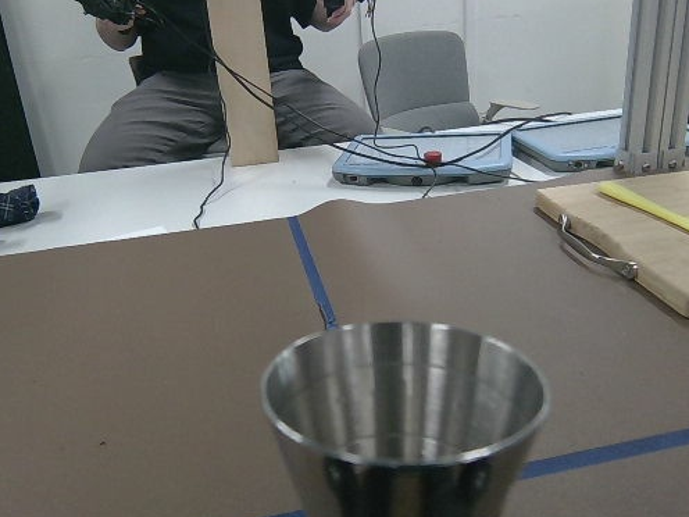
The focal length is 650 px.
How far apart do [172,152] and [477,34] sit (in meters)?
1.615

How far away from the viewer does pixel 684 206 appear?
1.860 ft

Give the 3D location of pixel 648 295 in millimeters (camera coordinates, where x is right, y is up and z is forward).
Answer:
(218, -26, 464)

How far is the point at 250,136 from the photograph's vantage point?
4.027 feet

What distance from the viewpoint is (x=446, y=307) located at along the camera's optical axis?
470 millimetres

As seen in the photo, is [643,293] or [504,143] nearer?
[643,293]

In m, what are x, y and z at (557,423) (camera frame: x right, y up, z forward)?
(0.114, -0.088, 0.348)

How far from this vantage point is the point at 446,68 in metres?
2.196

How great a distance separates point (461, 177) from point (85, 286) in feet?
2.141

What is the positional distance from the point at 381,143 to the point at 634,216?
0.691 m

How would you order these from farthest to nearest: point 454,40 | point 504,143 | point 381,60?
1. point 454,40
2. point 381,60
3. point 504,143

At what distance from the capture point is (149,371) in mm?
423

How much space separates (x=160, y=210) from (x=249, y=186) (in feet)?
0.529

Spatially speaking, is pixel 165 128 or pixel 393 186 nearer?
pixel 393 186

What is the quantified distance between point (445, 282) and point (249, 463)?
23.0 cm

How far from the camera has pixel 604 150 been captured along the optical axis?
1.063 meters

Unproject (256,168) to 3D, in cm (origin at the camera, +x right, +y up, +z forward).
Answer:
(-16.7, 17.0, 121.9)

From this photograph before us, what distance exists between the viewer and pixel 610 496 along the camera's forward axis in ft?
0.979

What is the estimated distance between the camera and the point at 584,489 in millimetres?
304

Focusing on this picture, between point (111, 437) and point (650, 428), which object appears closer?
point (650, 428)

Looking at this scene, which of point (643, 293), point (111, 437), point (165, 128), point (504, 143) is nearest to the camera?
point (111, 437)

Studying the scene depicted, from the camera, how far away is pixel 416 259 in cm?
55.1

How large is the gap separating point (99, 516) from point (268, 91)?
3.282 ft
